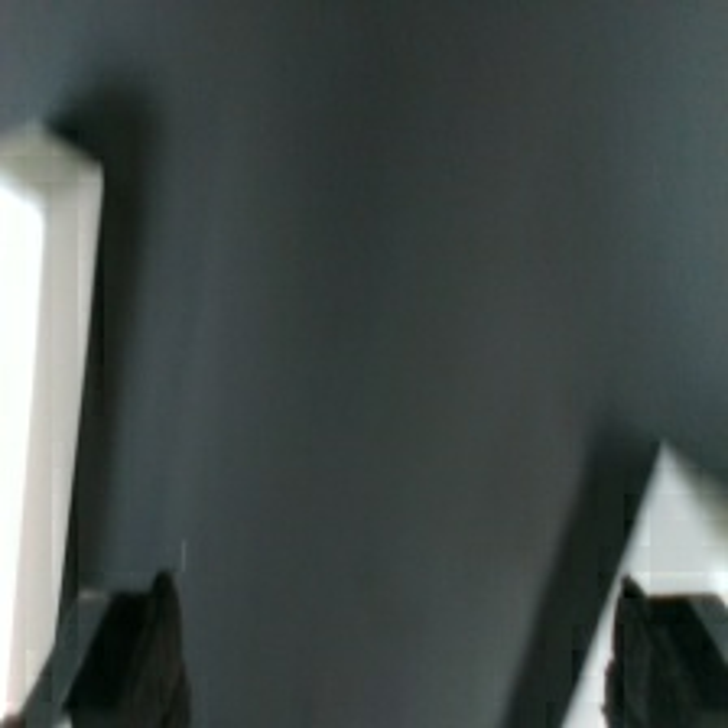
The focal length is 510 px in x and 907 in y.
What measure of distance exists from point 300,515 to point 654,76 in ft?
0.460

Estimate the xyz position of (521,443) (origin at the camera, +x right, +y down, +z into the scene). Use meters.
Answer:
(0.053, 0.017, 0.177)

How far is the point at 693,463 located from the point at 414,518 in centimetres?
9.7

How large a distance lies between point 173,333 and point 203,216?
1.00 inches

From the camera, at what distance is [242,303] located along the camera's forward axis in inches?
6.77

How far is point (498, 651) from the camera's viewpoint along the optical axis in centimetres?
19.2

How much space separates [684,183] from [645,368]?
0.035m

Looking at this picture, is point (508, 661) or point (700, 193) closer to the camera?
point (700, 193)

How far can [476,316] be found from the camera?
6.67 inches

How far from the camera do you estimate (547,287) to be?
6.59 inches

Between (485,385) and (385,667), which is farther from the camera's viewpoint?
(385,667)

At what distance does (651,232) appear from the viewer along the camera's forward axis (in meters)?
0.164

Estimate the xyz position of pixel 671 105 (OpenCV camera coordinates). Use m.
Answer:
(0.092, -0.043, 0.157)

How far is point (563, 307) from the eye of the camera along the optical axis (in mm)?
168

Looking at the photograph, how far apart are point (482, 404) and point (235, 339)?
0.278 ft

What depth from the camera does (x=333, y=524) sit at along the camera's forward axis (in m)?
0.186

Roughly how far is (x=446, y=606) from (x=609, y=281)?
8.5 cm

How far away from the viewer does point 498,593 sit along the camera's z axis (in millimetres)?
188

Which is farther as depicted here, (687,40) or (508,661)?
(508,661)

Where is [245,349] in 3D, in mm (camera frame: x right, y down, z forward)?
(-42, -2, 175)

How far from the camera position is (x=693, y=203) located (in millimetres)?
162
